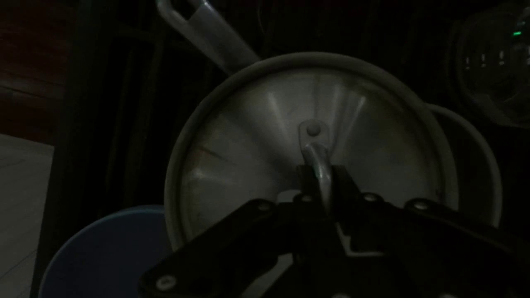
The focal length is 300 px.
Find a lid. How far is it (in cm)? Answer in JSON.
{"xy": [236, 156], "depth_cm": 19.8}
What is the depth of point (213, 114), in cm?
20.0
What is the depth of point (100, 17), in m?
0.286
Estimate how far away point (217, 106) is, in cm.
19.9
